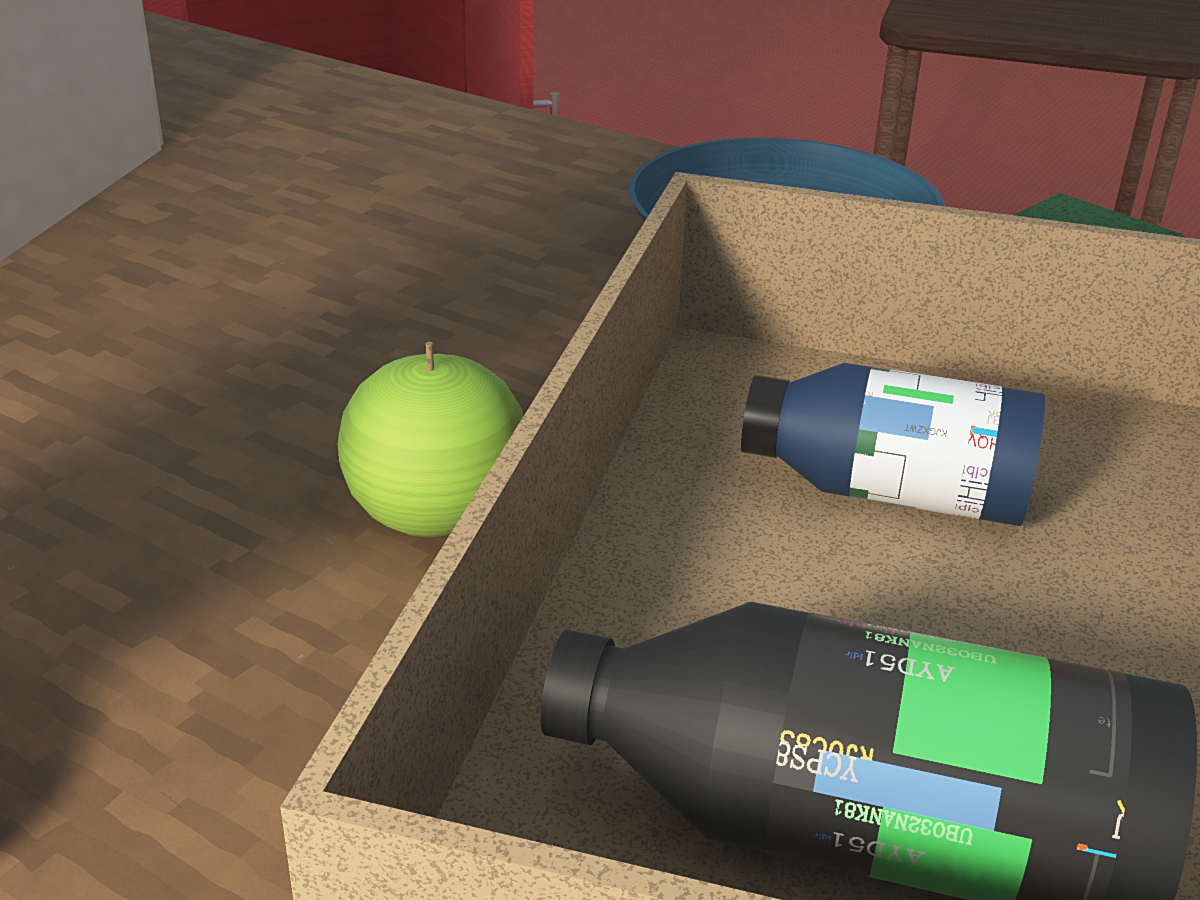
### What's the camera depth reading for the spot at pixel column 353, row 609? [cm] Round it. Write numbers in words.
Forty-seven centimetres

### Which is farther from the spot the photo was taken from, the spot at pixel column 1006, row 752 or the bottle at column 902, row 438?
The bottle at column 902, row 438

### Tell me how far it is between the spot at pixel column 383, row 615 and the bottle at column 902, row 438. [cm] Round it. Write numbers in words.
Nineteen centimetres

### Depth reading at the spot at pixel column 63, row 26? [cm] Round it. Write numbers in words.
Seventy-one centimetres

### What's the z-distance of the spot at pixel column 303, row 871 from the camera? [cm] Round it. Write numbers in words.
Thirty-one centimetres

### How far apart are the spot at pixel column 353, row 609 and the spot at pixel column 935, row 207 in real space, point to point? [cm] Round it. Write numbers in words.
Twenty-nine centimetres

